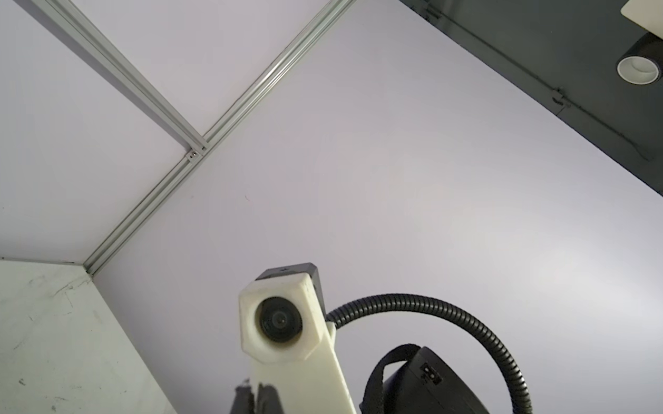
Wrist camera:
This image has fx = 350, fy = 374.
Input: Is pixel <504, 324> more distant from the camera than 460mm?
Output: yes
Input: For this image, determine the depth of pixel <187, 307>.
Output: 768mm
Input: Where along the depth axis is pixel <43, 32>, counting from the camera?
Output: 385mm
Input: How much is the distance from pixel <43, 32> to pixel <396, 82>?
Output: 684mm
